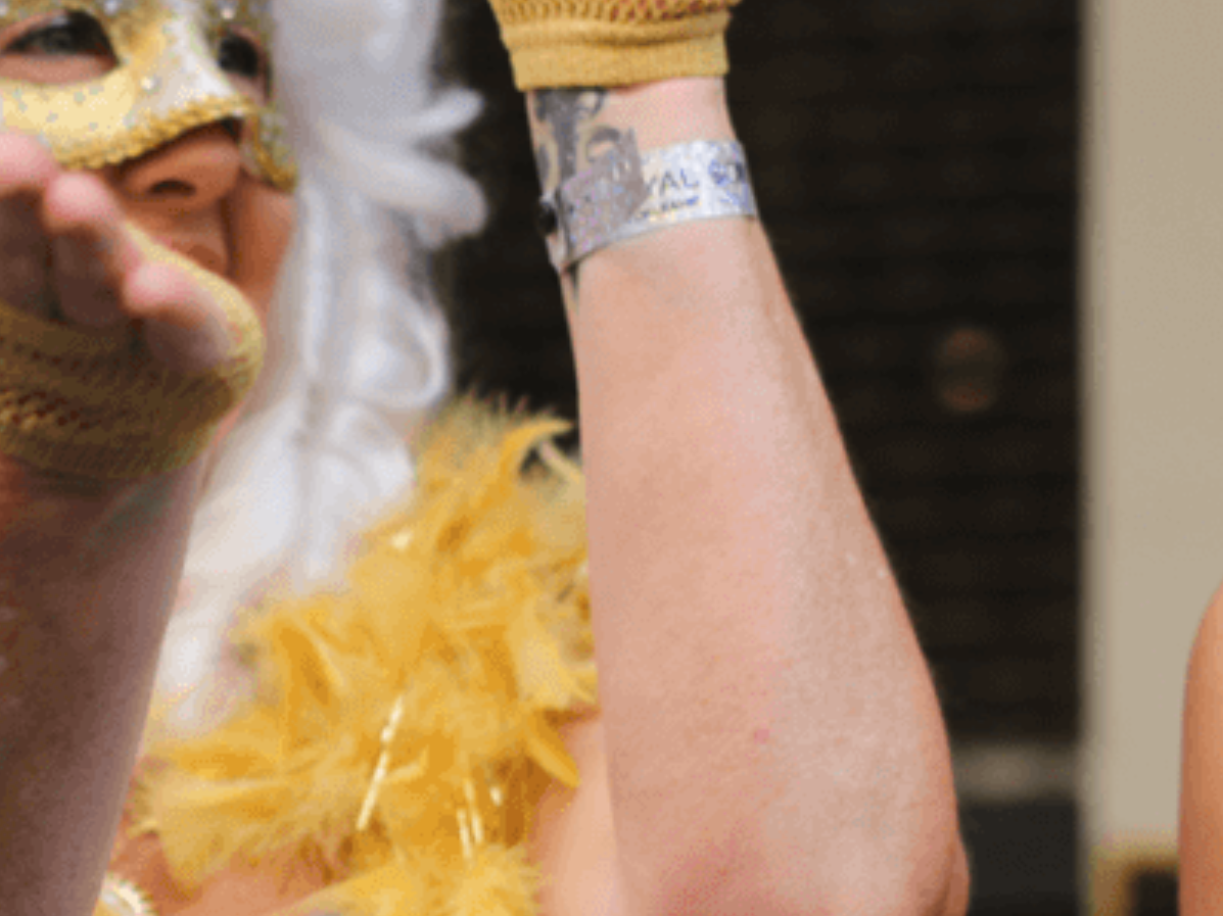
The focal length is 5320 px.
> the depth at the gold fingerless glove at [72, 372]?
1.12 metres.
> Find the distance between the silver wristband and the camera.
1.38 metres.
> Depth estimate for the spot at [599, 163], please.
1.39 metres.
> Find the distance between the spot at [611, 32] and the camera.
1.40 metres.
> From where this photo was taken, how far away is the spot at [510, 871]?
1.46 metres.
